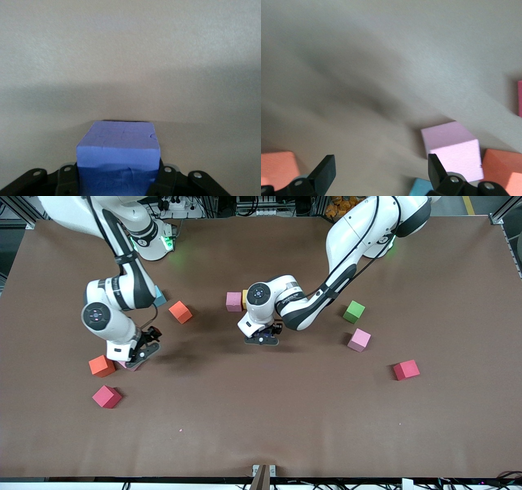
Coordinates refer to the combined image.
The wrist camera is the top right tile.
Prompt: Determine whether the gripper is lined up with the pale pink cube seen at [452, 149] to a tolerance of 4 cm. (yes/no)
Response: No

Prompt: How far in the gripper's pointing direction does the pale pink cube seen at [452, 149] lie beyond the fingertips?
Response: 31 mm

